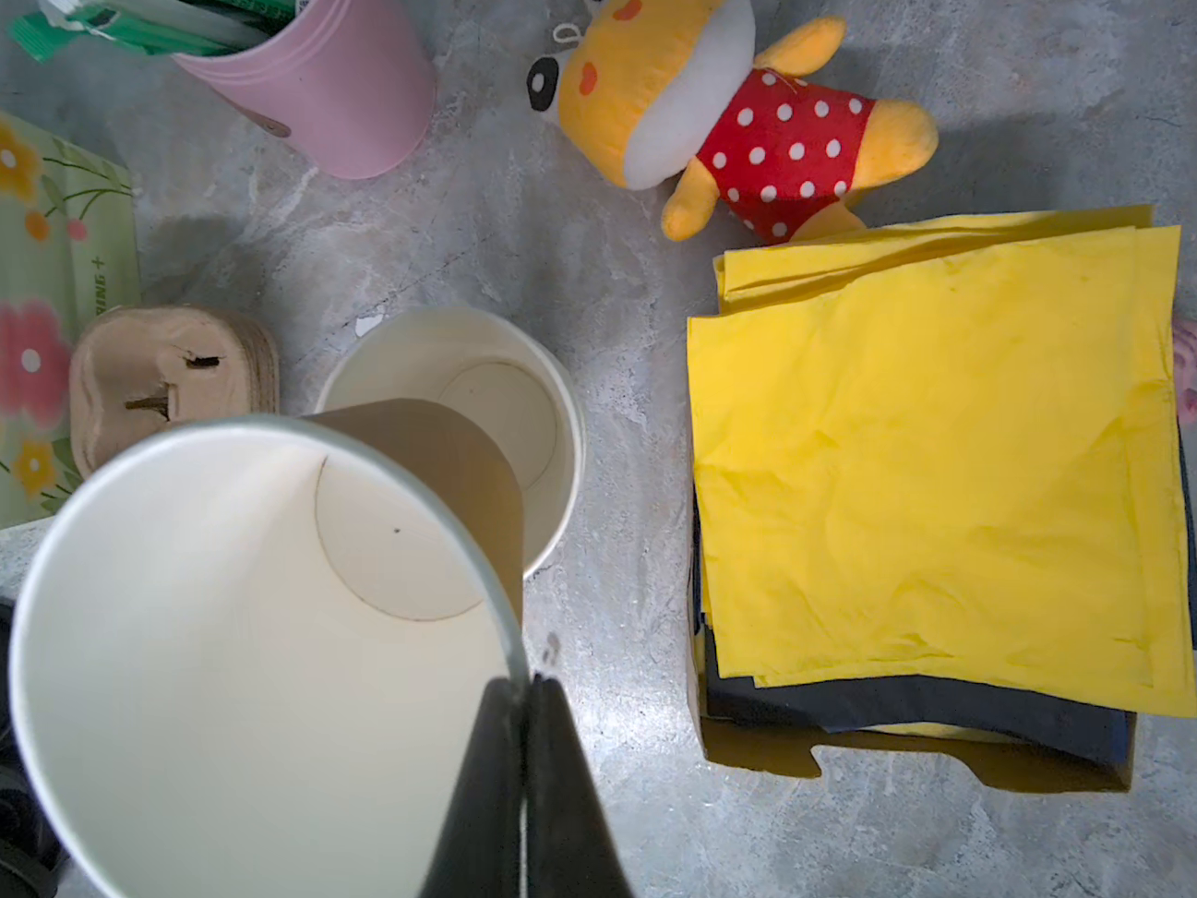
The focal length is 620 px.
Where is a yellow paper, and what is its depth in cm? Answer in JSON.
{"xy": [936, 444], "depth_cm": 31.6}
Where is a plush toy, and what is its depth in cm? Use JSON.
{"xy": [665, 98], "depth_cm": 32.2}
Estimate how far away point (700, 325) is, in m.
0.296
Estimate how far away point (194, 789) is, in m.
0.120
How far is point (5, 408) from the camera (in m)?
0.313
